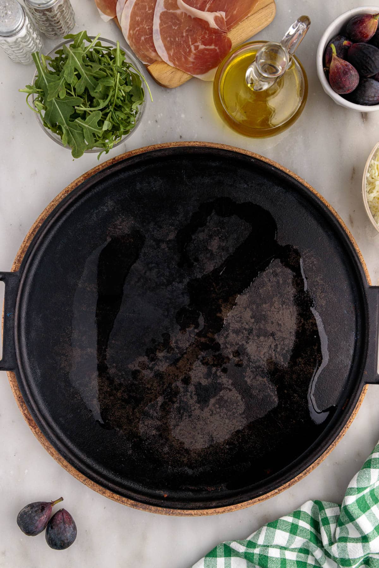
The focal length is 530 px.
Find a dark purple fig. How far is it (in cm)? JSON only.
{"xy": [342, 75], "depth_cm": 48.8}
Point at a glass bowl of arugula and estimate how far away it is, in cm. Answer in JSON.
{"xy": [88, 93], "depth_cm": 46.9}
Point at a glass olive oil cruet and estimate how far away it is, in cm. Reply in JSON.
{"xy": [263, 85], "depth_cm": 49.6}
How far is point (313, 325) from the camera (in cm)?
52.5
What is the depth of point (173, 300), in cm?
52.9
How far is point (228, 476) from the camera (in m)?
0.524
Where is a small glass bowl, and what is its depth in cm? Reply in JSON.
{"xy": [140, 113], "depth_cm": 51.0}
